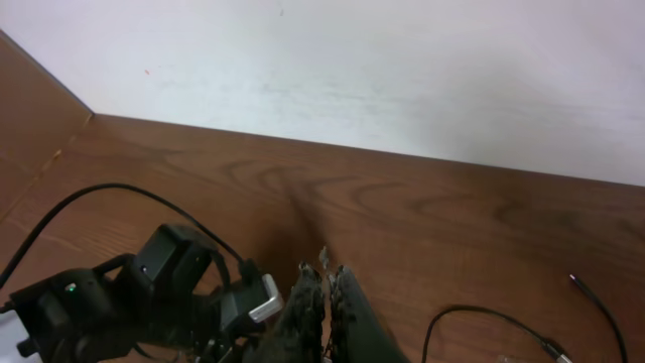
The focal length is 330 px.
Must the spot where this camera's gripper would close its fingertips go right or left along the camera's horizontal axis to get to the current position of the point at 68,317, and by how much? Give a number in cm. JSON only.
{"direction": "left", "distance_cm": 20.7}

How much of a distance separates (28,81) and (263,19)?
691 millimetres

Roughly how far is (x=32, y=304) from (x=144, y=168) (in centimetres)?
54.1

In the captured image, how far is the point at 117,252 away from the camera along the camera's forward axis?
65.5 cm

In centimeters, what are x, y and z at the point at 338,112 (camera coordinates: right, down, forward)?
(3.4, -12.2, 59.3)

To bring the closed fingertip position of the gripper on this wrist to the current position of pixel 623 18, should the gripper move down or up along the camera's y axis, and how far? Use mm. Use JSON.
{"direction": "up", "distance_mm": 199}

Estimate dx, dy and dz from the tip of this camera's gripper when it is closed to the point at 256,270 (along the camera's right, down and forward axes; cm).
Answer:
(-7.9, 7.9, 31.6)

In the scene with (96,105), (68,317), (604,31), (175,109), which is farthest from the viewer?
(96,105)

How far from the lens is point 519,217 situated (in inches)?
20.65

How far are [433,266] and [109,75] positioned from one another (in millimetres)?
783

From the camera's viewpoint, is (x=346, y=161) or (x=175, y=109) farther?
(x=175, y=109)

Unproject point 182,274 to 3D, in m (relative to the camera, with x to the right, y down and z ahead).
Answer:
(-0.144, 0.100, 0.344)

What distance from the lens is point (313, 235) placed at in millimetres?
584

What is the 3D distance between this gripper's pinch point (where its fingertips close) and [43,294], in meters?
0.305

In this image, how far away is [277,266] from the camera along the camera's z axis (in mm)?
567

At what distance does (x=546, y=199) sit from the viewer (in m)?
0.531

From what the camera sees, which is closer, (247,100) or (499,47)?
(499,47)

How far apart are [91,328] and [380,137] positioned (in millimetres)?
502

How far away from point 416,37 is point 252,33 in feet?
0.806

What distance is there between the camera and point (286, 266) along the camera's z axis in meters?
0.563

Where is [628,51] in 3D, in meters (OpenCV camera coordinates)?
(0.339, -0.140, 0.357)

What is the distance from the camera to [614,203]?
50.5cm

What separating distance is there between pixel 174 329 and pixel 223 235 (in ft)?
0.923

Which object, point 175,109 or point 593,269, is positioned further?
point 175,109

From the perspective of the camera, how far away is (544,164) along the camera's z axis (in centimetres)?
53.9

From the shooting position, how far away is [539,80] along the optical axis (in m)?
0.416

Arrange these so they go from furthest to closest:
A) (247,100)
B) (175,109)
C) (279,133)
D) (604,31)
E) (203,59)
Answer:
(175,109) → (279,133) → (247,100) → (203,59) → (604,31)
